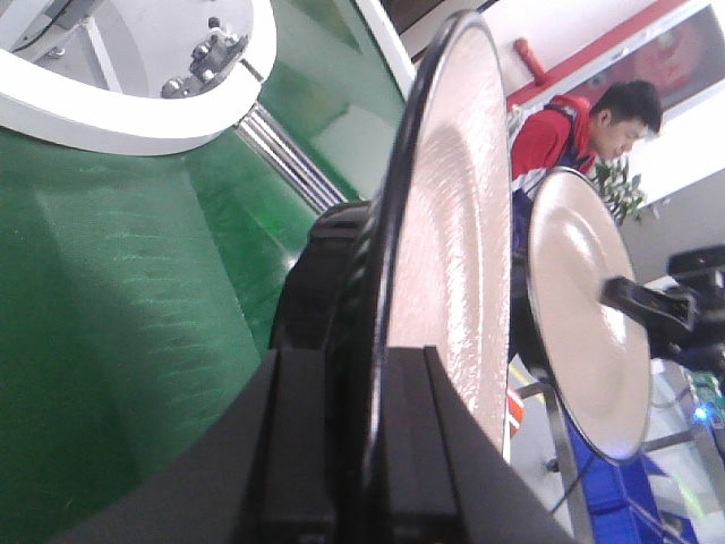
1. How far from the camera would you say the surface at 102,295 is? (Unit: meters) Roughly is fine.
0.41 meters
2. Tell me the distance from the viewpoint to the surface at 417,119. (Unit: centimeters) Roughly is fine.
12 centimeters
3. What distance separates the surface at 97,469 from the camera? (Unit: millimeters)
350 millimeters
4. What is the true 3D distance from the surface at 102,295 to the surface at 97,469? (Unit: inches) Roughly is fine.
5 inches
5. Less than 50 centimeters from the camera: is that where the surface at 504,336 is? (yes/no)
Yes
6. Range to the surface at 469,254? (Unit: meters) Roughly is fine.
0.25 meters
